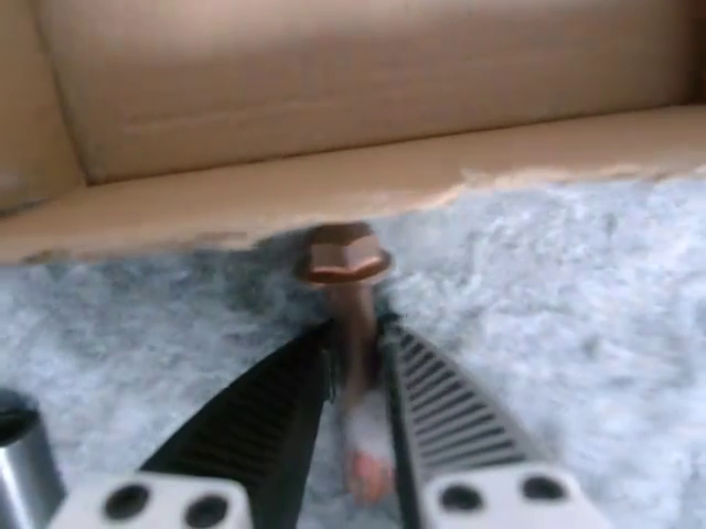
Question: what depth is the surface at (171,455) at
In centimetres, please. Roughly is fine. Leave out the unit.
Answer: 8

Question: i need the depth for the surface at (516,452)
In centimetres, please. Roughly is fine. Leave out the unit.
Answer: 8

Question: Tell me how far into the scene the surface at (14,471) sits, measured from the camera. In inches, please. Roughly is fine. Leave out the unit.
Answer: 4

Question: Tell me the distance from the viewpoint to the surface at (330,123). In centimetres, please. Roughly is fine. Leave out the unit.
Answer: 10

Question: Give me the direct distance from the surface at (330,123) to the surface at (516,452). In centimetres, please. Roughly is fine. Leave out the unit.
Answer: 7

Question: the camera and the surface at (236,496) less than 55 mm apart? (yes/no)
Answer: No.

